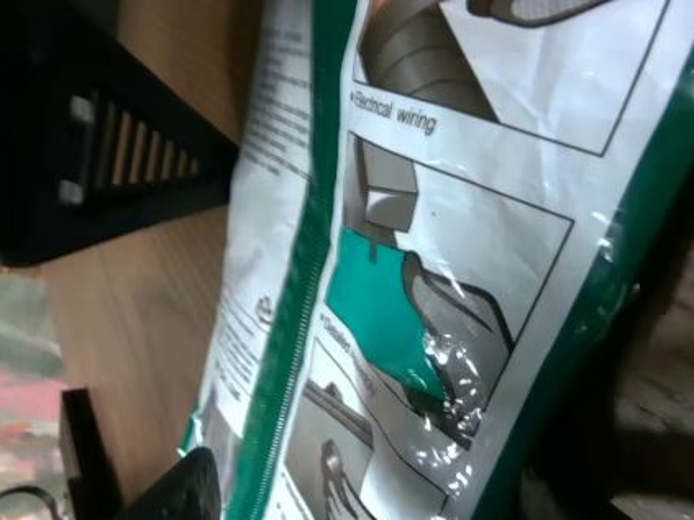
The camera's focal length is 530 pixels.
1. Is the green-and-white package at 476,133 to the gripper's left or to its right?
Right
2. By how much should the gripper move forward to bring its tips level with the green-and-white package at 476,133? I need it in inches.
About 0.8 inches
